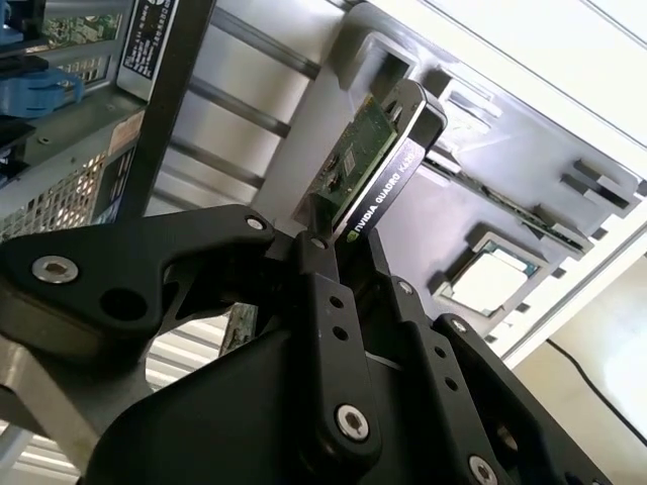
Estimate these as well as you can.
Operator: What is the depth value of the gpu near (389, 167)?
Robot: 13 centimeters
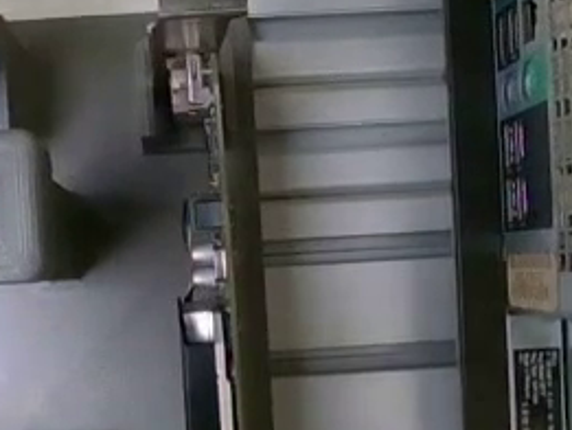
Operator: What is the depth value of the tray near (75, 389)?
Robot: 29 centimeters
